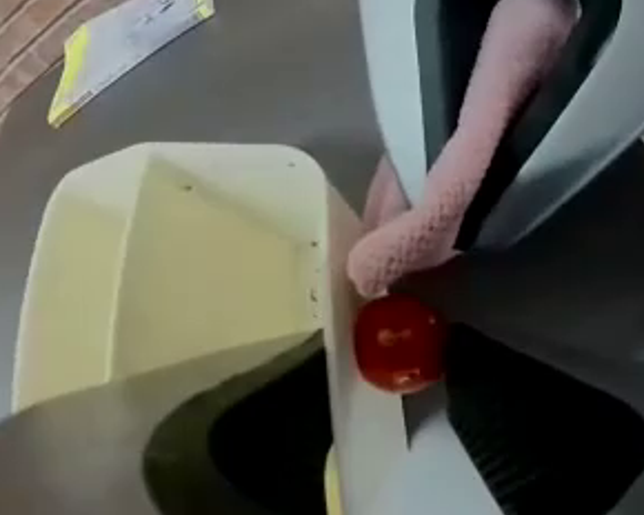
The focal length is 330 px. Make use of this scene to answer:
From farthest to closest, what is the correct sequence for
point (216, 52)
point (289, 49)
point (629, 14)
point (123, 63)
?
point (123, 63)
point (216, 52)
point (289, 49)
point (629, 14)

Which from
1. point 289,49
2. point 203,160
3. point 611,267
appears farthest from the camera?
point 289,49

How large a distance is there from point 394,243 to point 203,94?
259 millimetres

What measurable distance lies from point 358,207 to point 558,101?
0.410 ft

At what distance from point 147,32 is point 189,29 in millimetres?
72

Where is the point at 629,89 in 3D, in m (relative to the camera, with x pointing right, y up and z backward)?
(0.080, 0.040, -0.057)

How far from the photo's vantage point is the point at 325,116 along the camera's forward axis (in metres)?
0.21

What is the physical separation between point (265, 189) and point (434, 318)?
0.218 ft

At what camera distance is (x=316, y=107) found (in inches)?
8.57

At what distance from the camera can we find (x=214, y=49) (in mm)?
289

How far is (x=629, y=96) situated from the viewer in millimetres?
58

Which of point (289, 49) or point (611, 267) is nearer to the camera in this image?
point (611, 267)

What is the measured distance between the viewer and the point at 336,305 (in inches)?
3.33

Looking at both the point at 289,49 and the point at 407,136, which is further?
the point at 289,49

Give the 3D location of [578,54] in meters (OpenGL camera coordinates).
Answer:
(0.067, 0.051, -0.061)

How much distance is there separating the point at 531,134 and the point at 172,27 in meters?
0.41

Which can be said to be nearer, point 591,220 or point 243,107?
point 591,220

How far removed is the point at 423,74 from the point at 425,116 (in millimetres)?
13

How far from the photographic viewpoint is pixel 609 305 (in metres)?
0.12

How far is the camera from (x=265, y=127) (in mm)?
231

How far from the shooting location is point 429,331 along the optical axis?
0.295 ft

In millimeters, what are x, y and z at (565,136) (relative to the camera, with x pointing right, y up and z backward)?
(69, 32, -75)

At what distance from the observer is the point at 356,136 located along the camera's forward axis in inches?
7.83
